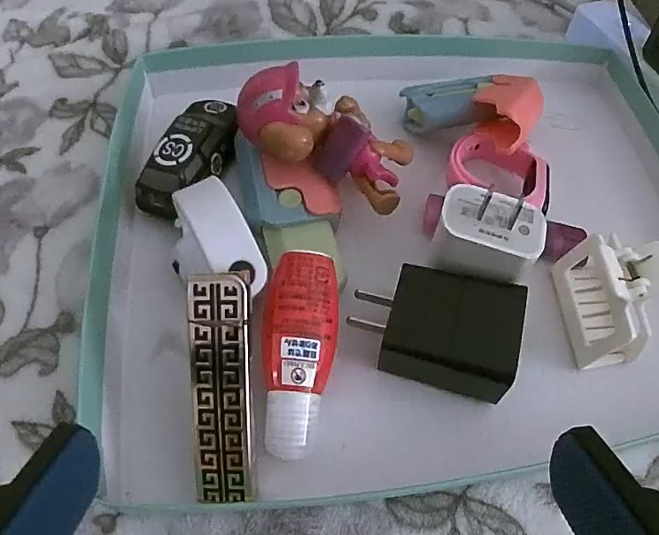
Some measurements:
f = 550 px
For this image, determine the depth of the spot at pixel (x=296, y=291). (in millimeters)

Roughly 198mm

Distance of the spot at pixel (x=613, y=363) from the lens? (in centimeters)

Roughly 21.9cm

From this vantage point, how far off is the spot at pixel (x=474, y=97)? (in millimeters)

Roughly 255mm

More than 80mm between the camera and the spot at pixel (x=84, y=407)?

Yes

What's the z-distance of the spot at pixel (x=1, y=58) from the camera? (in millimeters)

Roughly 324mm

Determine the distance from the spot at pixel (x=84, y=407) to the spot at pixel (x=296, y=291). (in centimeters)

Roughly 8.9cm

